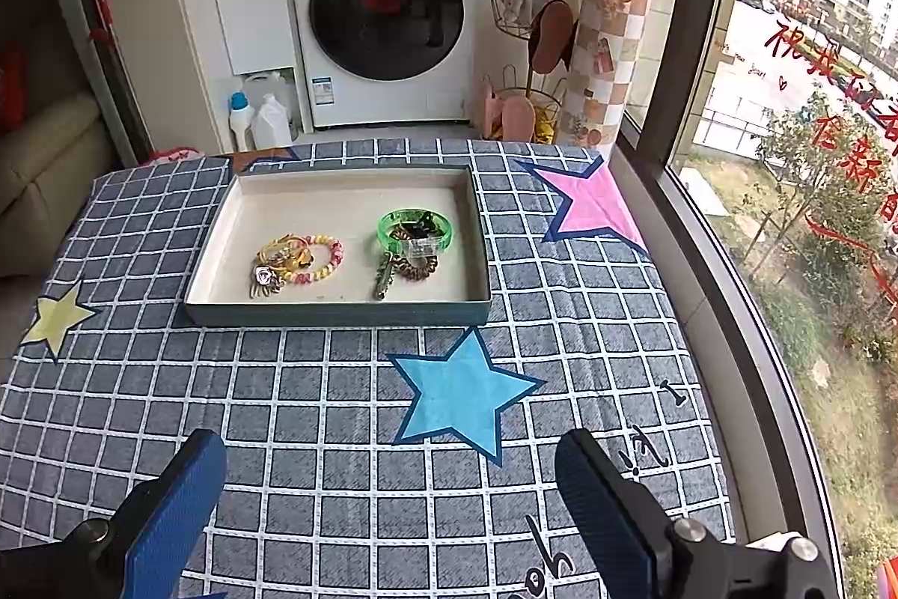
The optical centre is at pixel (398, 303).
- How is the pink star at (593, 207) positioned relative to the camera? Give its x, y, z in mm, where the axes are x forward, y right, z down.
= [519, 254, -129]
